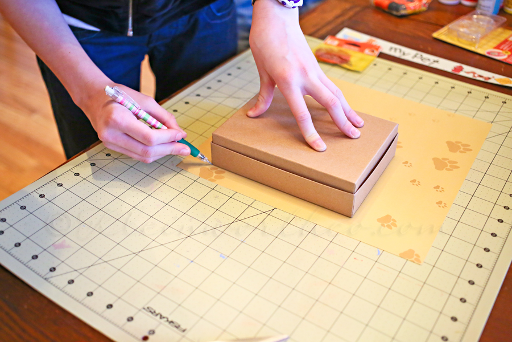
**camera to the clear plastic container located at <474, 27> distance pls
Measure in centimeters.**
It's roughly 93.1 centimeters from the lens.

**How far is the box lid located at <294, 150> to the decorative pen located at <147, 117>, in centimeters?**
approx 16.8 centimeters

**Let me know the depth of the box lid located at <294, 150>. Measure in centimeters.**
65.2 centimeters.

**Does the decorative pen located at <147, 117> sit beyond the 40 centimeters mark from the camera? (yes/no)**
Yes

